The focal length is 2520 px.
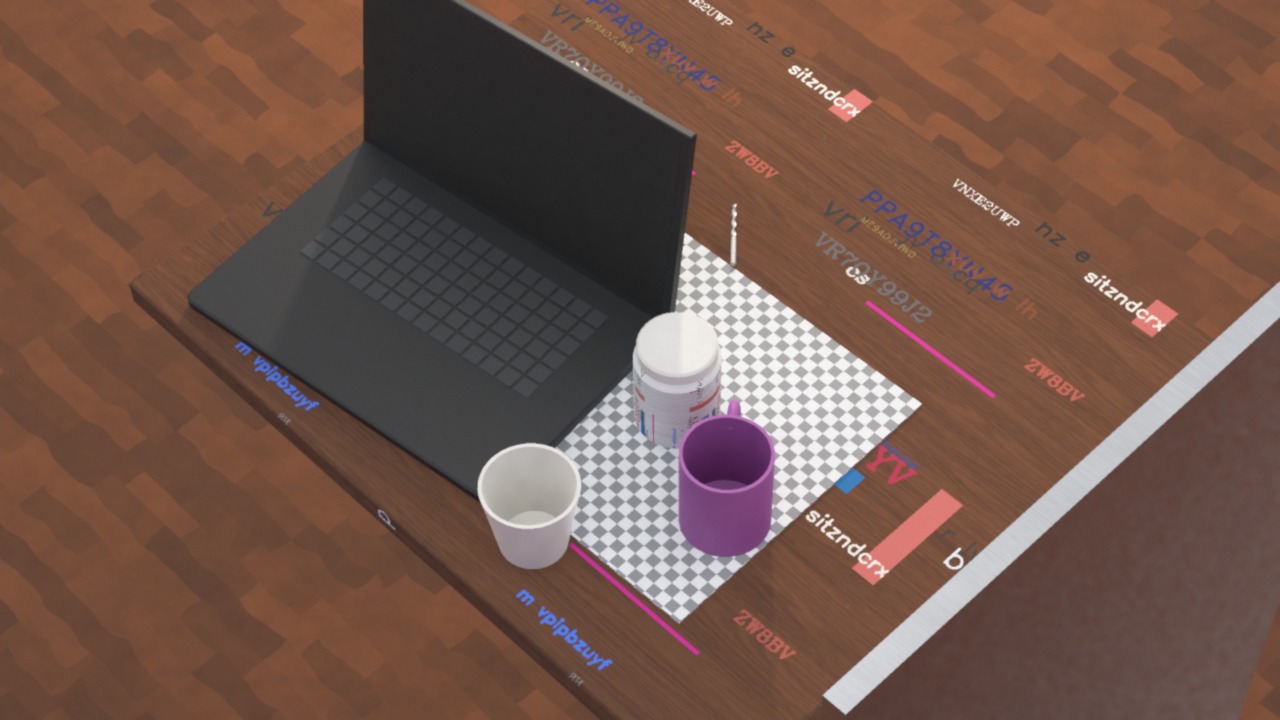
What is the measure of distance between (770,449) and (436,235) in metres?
0.415

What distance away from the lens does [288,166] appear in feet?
10.922

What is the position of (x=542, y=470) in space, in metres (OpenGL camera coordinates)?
(-0.079, -0.090, -2.042)

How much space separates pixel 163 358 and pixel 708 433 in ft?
4.196

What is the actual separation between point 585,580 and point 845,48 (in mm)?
1568

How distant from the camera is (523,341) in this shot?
2.172 metres

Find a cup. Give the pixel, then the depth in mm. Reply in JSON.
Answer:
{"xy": [530, 502], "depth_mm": 2069}

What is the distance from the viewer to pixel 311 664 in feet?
9.403

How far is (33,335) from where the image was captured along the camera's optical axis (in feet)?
10.368

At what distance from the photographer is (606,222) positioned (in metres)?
2.155

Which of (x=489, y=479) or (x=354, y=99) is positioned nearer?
(x=489, y=479)

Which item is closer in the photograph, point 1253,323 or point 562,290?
point 1253,323

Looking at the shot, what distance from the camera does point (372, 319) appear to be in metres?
2.190

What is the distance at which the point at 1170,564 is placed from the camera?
6.535 ft

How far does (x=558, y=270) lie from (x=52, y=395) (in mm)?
1103

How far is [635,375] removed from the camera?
2.071 m

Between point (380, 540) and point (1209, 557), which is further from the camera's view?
point (380, 540)

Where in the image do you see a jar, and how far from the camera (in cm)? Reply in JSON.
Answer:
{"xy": [675, 376], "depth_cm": 203.6}

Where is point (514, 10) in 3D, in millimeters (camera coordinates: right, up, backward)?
(-174, 486, -3502)
